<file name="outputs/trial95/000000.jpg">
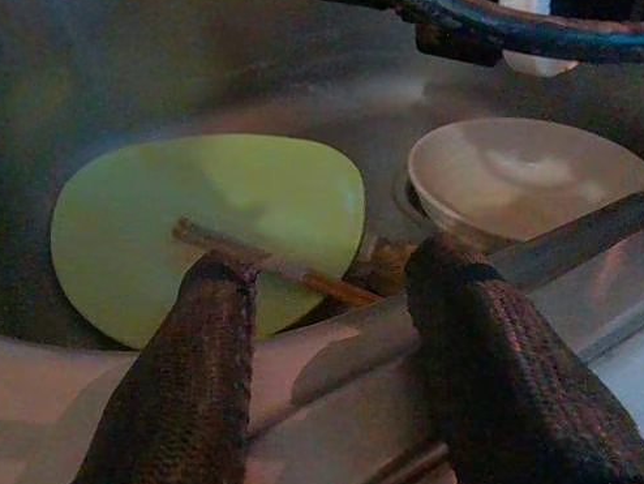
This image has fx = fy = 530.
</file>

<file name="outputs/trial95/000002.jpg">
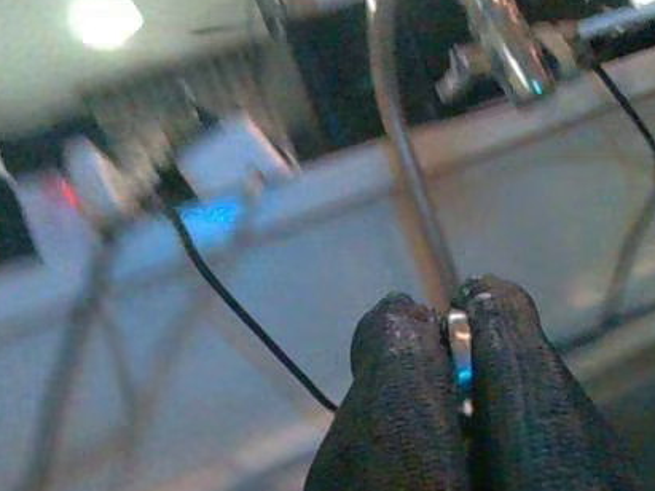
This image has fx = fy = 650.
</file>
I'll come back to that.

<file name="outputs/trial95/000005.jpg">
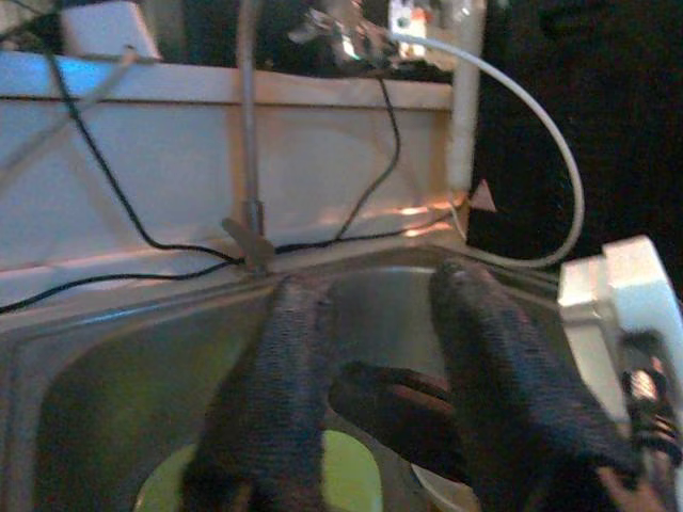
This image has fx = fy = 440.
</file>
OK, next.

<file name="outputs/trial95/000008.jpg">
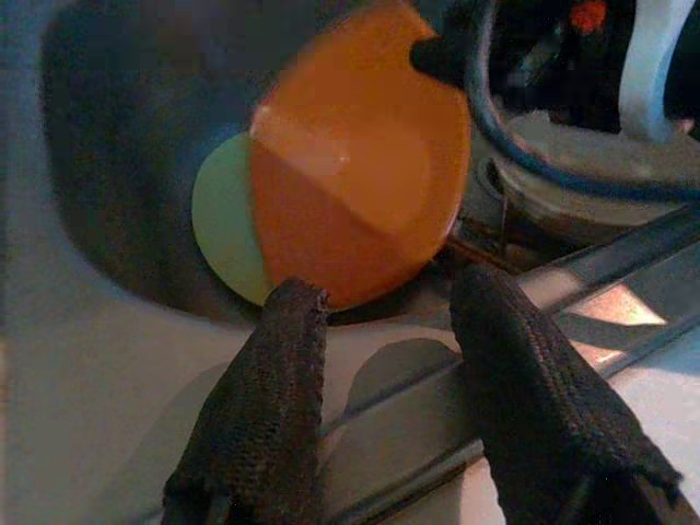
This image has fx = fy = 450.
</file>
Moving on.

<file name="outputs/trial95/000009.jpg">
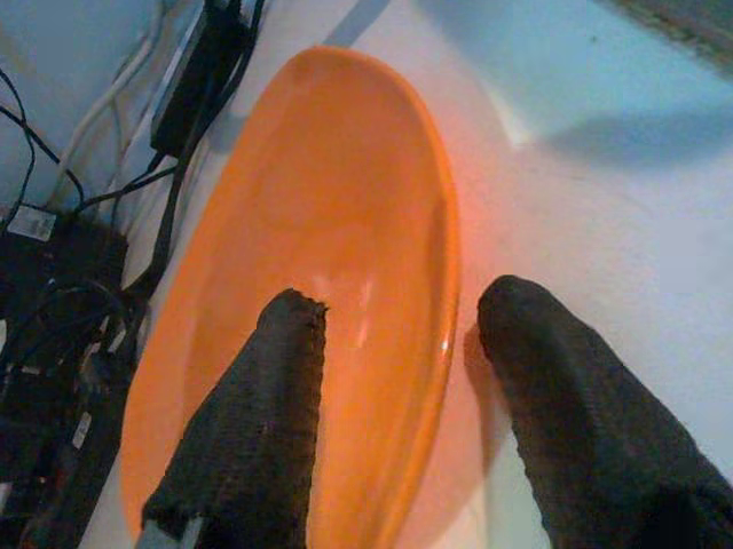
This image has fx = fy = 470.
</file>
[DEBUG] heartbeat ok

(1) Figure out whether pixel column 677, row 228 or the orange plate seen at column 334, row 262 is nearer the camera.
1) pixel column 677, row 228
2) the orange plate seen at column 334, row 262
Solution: 1
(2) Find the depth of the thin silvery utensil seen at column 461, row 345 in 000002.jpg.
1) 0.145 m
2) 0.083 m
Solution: 2
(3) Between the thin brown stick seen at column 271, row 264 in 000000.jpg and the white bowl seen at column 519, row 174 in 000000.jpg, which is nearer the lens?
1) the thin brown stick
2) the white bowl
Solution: 1
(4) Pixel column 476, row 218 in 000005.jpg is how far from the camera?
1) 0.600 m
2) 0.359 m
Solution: 1
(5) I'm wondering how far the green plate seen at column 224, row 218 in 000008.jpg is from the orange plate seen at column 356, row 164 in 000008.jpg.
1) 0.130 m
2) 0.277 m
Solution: 1
